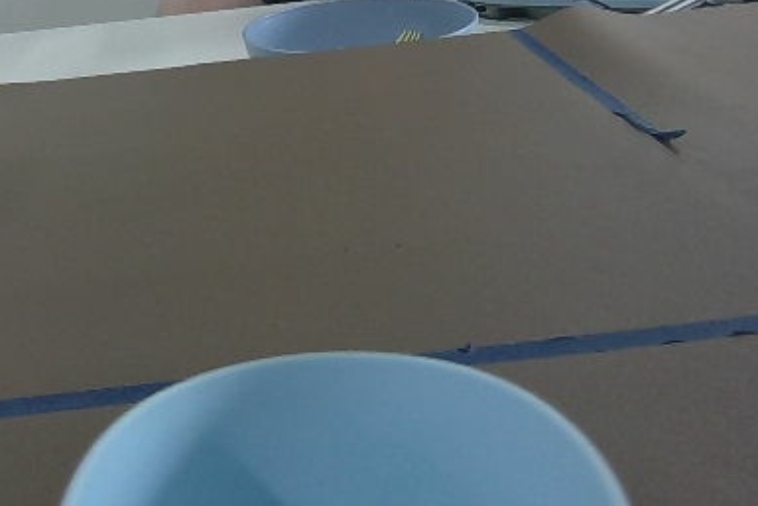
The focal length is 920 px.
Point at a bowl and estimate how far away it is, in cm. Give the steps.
Position in the image: (347, 20)
Endpoints: (242, 34), (473, 9)
Apparent span = sqrt((473 - 242)**2 + (34 - 9)**2) = 232 px
Actual span ~ 19.7 cm
Depth = focal length * actual span / apparent span = 920 * 19.7 / 232 = 78.1 cm
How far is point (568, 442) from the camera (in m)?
0.18
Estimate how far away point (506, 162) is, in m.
0.44
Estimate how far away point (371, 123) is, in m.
0.52
